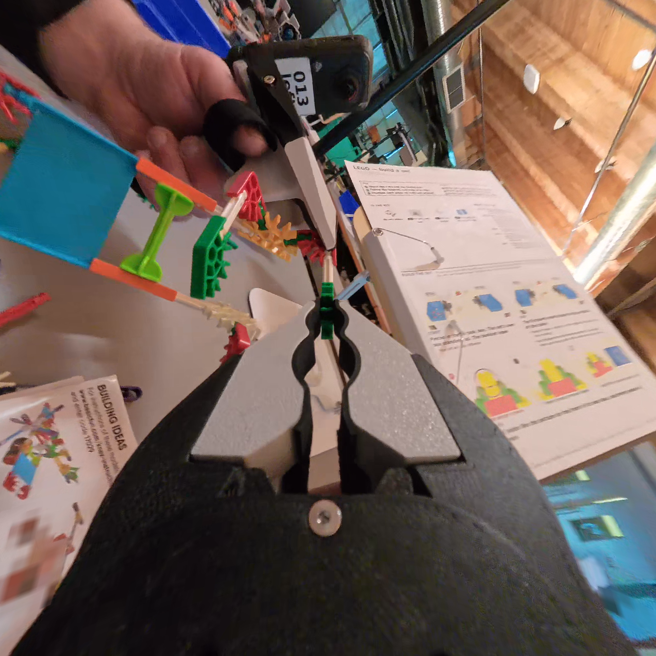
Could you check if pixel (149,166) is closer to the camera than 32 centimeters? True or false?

True

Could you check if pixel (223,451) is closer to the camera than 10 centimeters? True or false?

True

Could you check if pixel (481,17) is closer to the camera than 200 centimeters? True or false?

True

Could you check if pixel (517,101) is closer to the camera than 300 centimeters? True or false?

False

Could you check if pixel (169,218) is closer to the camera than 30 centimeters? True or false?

True

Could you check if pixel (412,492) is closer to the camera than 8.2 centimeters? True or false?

True

